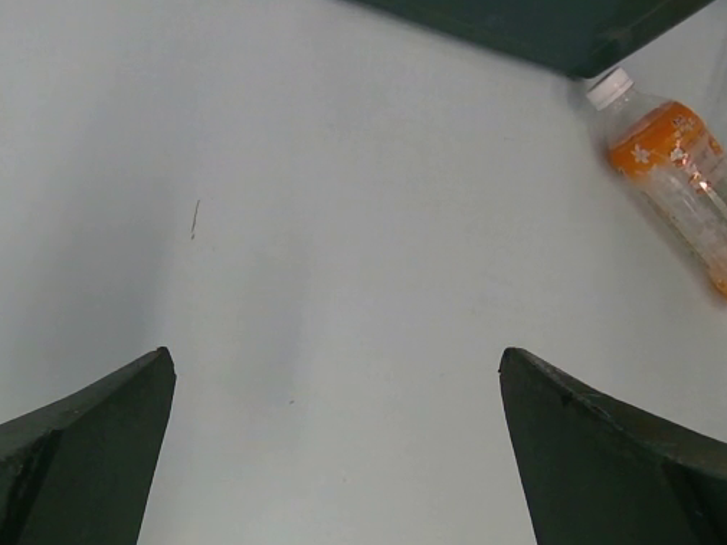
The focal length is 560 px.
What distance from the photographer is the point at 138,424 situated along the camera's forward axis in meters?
0.122

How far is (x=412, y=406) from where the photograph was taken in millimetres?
357

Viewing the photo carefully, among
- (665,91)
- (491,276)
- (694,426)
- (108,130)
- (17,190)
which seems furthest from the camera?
(665,91)

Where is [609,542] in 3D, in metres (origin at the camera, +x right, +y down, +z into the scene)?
(0.039, 0.043, 0.089)

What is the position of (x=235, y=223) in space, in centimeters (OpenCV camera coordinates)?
(-7.9, -3.0, 34.5)

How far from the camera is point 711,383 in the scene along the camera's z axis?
45.0 cm

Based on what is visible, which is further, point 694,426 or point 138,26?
point 694,426

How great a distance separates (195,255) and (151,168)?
0.192 feet

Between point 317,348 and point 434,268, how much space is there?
0.100 meters

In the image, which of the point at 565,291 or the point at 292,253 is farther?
the point at 565,291

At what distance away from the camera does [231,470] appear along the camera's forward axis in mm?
310

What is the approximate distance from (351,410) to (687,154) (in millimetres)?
305

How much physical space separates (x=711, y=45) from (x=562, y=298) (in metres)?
0.324

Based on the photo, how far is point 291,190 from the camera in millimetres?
364

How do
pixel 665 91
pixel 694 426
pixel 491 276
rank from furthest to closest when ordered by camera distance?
1. pixel 665 91
2. pixel 694 426
3. pixel 491 276

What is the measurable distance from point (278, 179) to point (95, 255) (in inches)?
4.72

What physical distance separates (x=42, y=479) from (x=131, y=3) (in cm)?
35.4

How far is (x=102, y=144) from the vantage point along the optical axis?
0.328m

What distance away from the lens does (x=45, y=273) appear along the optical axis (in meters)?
0.301

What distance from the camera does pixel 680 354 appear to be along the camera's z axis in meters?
0.446

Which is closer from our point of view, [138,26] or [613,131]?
[138,26]

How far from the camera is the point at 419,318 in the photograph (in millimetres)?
374

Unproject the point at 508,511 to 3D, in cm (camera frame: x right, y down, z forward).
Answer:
(9.5, 15.6, 36.3)
